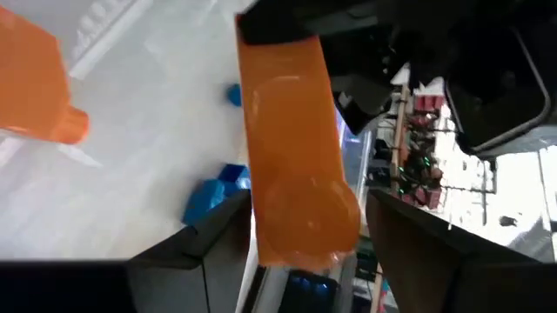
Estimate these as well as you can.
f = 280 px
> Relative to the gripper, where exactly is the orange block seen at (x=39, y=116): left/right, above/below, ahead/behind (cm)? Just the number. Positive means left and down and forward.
[15.5, -1.9, 7.1]
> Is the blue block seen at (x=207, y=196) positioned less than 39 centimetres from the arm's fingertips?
Yes.
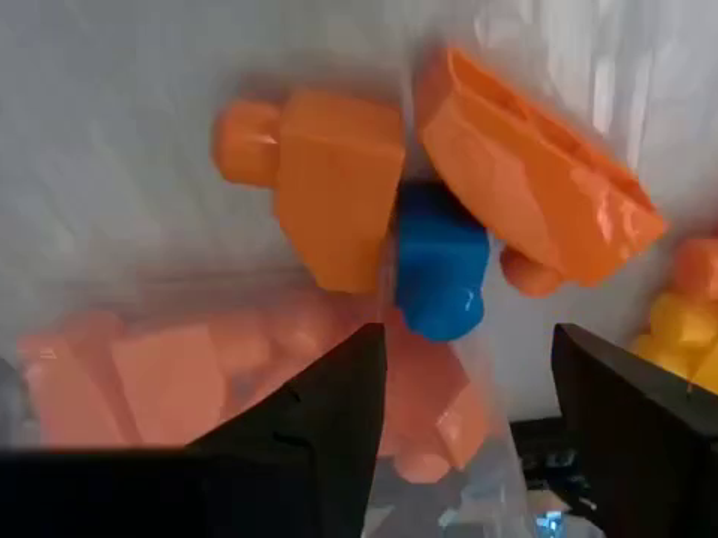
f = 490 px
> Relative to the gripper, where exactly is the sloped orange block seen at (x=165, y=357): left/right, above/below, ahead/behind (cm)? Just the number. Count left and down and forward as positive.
[11.4, 4.7, 7.5]
